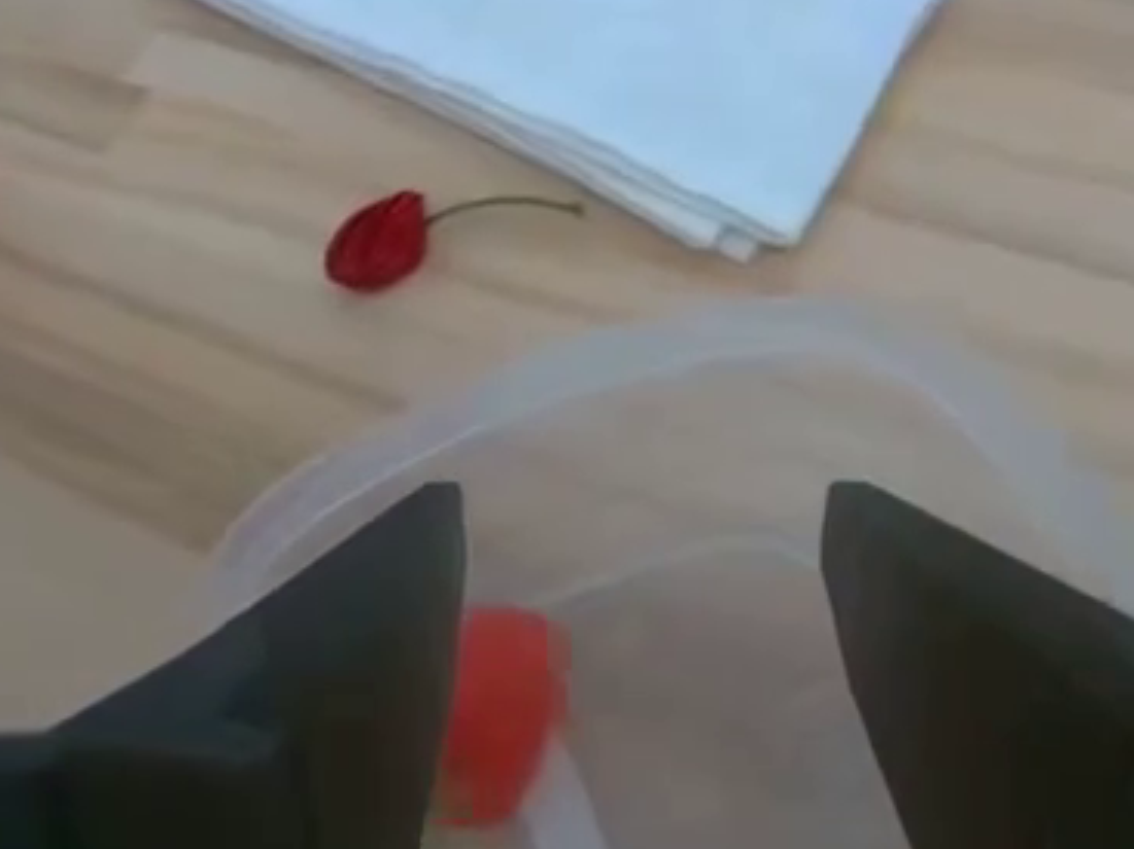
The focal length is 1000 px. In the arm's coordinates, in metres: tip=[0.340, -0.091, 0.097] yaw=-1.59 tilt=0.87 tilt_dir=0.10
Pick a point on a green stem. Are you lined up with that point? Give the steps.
Green stem: pixel (567, 208)
Spot straight below the gripper: (688, 686)
Gap right in the image ~ -0.025 m
Gap up in the image ~ 0.123 m
Image right, in the arm's axes = (cos(yaw), sin(yaw)) = (cos(-1.59), sin(-1.59)) = (-0.019, -1.000)
Image up, in the arm's axes = (-sin(yaw), cos(yaw)) = (1.000, -0.019)
Move = gap right * image right + gap up * image up = -0.025 * (-0.019, -1.000) + 0.123 * (1.000, -0.019) = (0.123, 0.023) m
New position = tip + move = (0.340, -0.091) + (0.123, 0.023) = (0.463, -0.068) m
Length of the move = sqrt(0.123**2 + 0.023**2) = 0.125 m
Lined up (within 0.02 m)? 0.125 >= 0.02, so no
